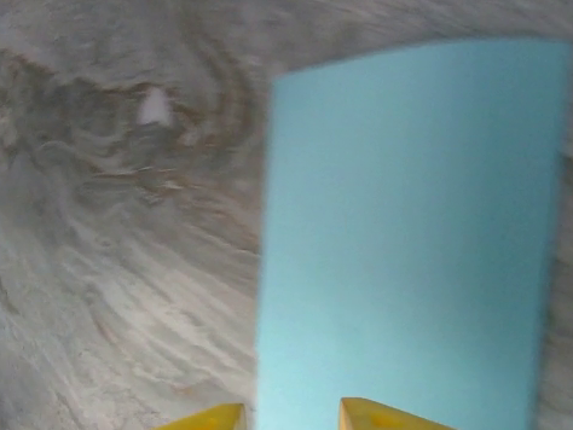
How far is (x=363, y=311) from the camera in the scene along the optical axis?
0.516 ft

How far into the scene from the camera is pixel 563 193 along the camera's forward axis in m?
0.126

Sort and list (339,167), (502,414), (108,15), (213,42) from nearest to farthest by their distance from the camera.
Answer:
(502,414) < (339,167) < (213,42) < (108,15)

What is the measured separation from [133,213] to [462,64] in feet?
0.513

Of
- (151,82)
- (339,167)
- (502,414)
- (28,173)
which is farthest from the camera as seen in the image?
(28,173)

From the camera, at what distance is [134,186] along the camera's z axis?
0.739ft

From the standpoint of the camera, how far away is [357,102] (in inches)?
6.38

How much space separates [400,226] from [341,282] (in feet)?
0.094

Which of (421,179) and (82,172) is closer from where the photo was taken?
(421,179)

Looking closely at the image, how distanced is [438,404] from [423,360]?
0.045 feet

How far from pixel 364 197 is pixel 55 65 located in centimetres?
20.4

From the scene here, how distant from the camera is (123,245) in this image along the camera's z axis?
0.751 ft

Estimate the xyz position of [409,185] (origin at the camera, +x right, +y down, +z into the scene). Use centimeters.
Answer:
(3.9, -0.9, 15.1)

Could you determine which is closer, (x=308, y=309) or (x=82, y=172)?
(x=308, y=309)

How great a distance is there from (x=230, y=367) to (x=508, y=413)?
0.104 m

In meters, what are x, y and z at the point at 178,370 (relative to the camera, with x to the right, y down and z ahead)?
(-0.048, 0.069, 0.205)

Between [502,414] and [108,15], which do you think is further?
[108,15]

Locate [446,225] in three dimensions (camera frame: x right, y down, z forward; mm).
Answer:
(49, 3, 143)

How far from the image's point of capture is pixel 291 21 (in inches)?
7.03

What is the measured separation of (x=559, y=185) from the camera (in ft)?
0.417

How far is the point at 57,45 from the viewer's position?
26.6cm

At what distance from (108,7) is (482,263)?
21.5 centimetres

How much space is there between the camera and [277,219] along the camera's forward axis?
179 millimetres
